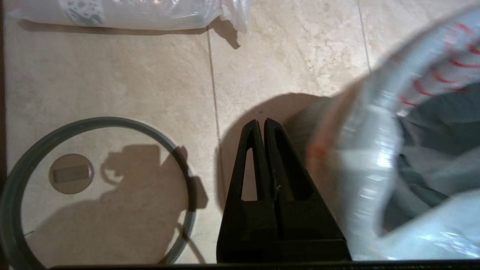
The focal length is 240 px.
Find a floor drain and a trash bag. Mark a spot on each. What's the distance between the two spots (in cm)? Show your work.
Floor drain: pixel (70, 175), depth ≈ 35.2 cm
Trash bag: pixel (130, 14), depth ≈ 34.7 cm
Offset across the image ≈ 25.0 cm
Depth offset = 35.2 − 34.7 = 0.5 cm
Total distance = √(offset across the image² + depth offset²) = √(25.0² + 0.5²) = 25.0 cm
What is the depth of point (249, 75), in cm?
42.1
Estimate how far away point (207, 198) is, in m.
0.387
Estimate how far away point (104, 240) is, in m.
0.352
